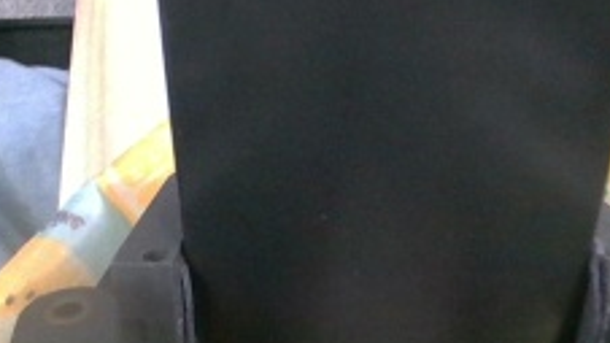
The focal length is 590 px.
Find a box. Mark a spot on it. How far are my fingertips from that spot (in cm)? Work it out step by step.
Where the fingertips would meet: at (358, 211), depth ≈ 11.2 cm
Box: at (408, 114), depth ≈ 6.7 cm
Forward = object depth - fingertip depth = 6.7 - 11.2 = -4.5 cm
Right of the fingertips ≈ 0.2 cm
Down from the fingertips ≈ -1.4 cm
Distance = sqrt(forward^2 + right^2 + down^2) = sqrt((-4.5)^2 + 0.2^2 + (-1.4)^2) = 4.7 cm
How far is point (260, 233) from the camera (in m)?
0.075
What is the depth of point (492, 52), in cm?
6.4
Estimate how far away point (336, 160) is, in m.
0.070
